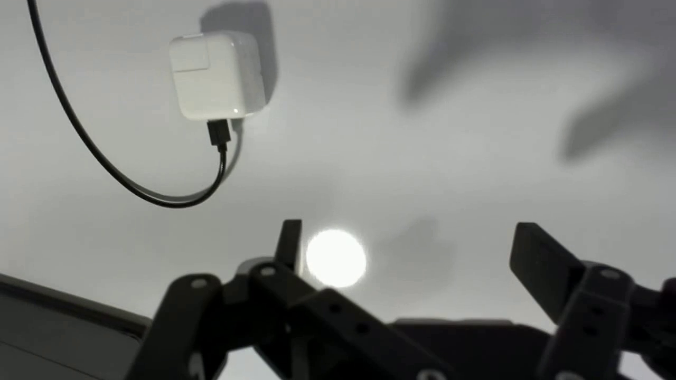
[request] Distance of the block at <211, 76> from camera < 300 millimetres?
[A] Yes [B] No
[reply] A
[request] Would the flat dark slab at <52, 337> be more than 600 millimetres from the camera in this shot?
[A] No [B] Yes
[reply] A
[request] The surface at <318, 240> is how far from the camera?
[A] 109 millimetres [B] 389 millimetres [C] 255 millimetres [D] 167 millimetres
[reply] C
